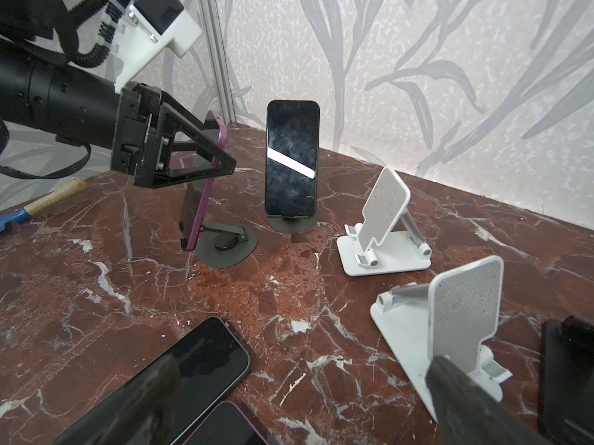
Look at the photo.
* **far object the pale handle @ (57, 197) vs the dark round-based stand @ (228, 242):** the pale handle
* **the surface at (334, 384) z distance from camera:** 0.221 m
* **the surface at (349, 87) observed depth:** 0.533 m
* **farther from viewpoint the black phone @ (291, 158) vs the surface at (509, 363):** the black phone @ (291, 158)
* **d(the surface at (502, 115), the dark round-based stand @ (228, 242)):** 0.465 m
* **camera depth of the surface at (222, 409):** 0.204 m
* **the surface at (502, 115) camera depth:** 0.393 m
